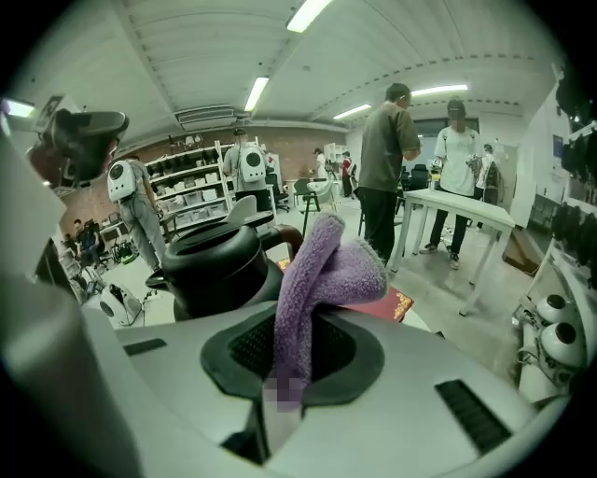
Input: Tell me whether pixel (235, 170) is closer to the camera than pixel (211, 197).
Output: Yes
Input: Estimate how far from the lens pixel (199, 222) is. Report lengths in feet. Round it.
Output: 10 ft
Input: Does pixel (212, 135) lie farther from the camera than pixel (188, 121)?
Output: Yes
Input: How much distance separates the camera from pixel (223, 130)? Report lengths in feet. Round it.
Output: 10 ft
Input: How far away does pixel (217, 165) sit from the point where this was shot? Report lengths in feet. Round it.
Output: 10 ft
